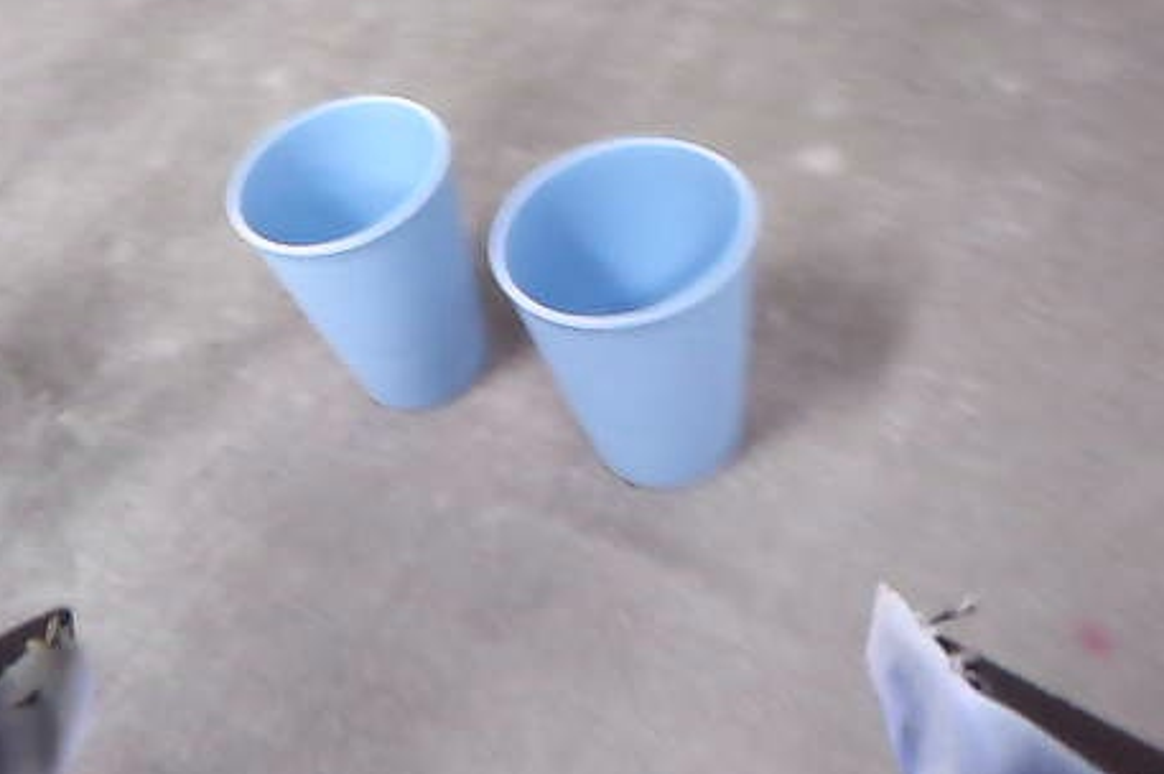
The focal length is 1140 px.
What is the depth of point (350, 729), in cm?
39.8
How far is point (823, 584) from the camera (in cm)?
38.5
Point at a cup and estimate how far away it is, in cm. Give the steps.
Location: (345, 197)
Edge pixels: (324, 105), (382, 402)
Span in the image = √((382 − 324)² + (402 − 105)²) = 303 px
Actual span ≈ 12.0 cm
Distance = focal length × actual span / span in the image = 1140 × 12.0 / 303 = 45.1 cm
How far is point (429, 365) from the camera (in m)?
0.45
